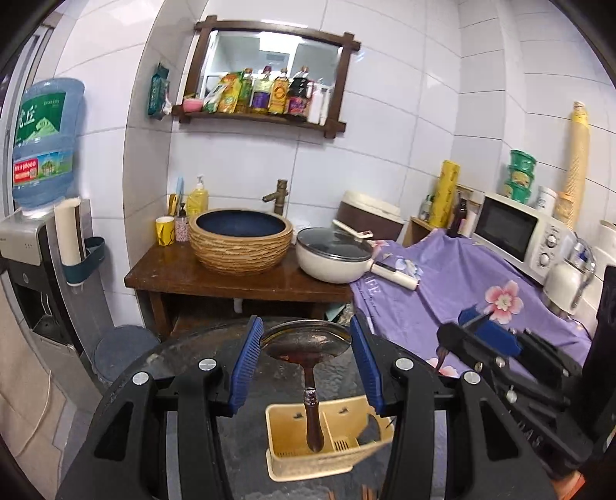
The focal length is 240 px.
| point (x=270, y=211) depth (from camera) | 1086 mm |
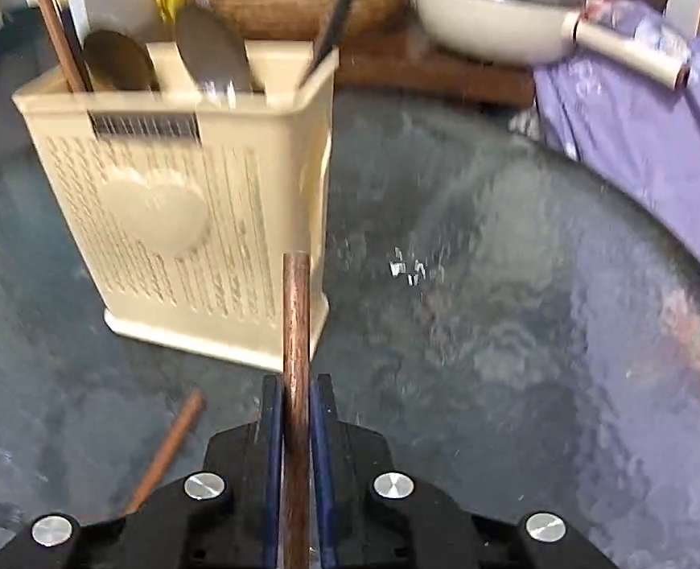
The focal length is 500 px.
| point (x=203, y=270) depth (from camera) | 232 mm |
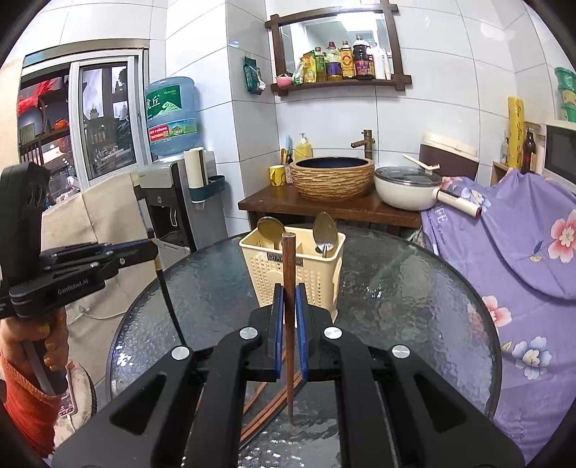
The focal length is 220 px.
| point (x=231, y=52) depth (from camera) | 771 mm |
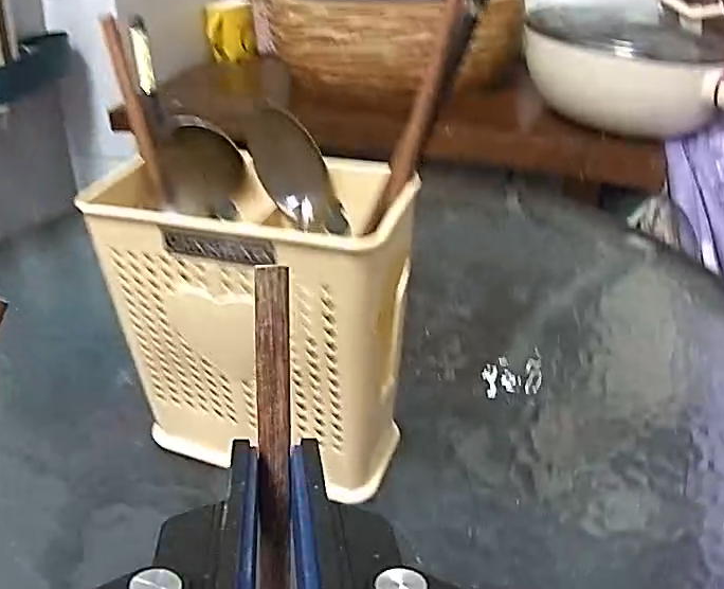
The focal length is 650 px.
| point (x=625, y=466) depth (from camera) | 342 mm |
